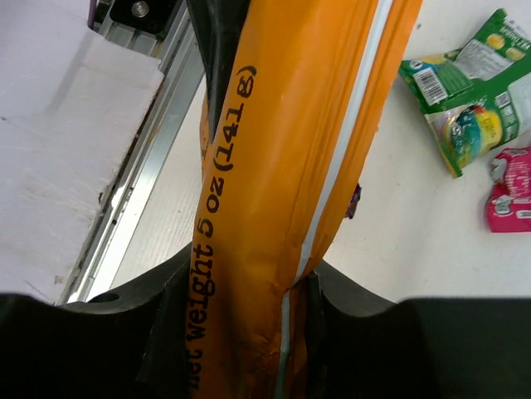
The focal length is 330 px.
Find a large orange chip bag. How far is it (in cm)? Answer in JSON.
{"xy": [318, 61], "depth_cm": 7.4}
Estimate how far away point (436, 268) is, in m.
0.336
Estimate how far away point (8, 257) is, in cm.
34.8
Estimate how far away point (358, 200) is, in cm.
34.6
